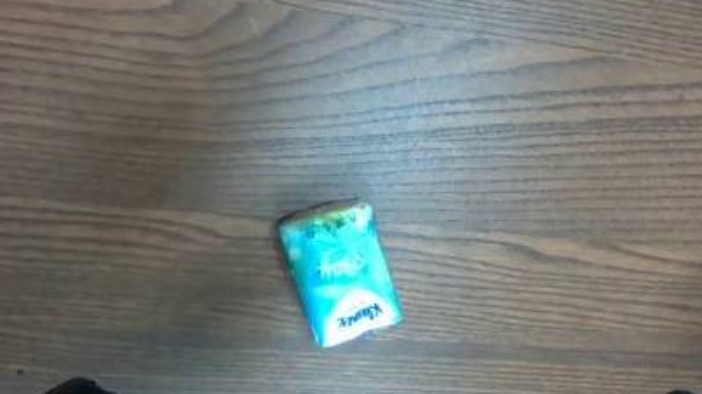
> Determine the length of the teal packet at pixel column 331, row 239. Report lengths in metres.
0.077m.
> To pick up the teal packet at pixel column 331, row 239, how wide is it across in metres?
0.050m.
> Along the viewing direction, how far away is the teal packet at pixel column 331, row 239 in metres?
0.310m.
